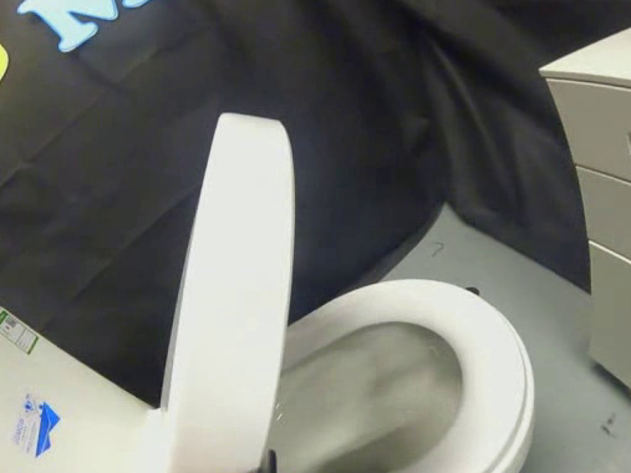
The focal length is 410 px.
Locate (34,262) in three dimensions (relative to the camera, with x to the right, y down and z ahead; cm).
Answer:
(-68.8, 4.0, 83.7)

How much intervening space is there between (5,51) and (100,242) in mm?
708

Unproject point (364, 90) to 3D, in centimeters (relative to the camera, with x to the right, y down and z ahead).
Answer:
(15.5, -51.6, 117.0)

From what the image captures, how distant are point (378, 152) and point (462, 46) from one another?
46.8 cm

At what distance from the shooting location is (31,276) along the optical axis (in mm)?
836

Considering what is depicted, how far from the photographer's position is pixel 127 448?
0.389 meters

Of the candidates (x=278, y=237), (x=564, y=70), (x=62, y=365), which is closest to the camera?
(x=278, y=237)

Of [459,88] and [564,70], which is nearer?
[564,70]

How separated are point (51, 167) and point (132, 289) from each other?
42.2cm

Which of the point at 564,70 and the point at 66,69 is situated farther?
the point at 66,69

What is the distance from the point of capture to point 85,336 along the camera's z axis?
912 mm

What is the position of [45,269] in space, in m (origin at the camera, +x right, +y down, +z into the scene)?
(-0.663, 0.064, 0.852)

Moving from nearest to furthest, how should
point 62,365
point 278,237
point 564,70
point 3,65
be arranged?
point 278,237, point 564,70, point 62,365, point 3,65

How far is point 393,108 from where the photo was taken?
1.225 meters

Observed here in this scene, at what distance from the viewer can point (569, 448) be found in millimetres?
512

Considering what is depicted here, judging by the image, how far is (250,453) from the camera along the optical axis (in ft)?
0.377

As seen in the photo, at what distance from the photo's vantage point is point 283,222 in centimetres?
14.5

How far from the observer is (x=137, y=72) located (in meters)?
0.907

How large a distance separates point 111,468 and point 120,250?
70.0 centimetres

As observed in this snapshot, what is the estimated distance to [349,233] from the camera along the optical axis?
1.201 meters

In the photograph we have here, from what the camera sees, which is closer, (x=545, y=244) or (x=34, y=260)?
(x=34, y=260)

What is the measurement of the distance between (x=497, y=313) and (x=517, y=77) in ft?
2.413

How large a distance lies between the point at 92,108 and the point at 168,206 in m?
0.360
